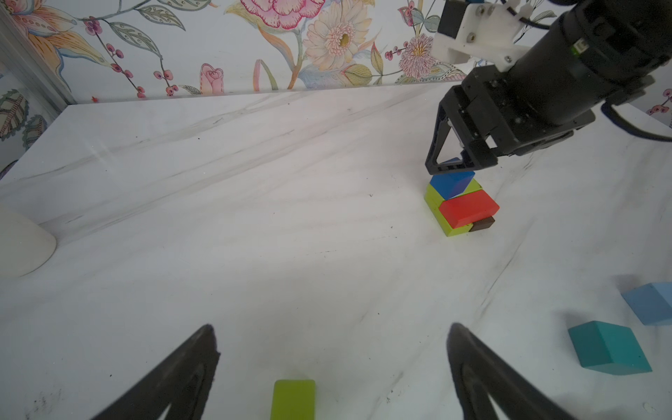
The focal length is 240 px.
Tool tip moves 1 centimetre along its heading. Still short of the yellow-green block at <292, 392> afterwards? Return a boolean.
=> true
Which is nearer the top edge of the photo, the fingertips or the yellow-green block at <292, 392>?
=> The fingertips are nearer the top of the photo than the yellow-green block at <292, 392>.
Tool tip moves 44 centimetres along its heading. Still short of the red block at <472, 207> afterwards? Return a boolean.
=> false
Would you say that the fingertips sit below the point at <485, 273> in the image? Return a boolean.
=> True.
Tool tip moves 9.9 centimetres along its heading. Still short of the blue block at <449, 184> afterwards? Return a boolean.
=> true
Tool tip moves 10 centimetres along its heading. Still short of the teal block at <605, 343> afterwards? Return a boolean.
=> false
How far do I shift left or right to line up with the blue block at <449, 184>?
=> My estimate is 5 inches right.
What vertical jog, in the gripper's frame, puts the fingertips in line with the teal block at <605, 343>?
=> Move the gripper 4 inches down.
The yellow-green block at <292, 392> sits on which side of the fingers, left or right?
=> Going by the photo, left.
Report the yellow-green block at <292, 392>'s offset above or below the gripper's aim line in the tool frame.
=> Go 4 inches down.
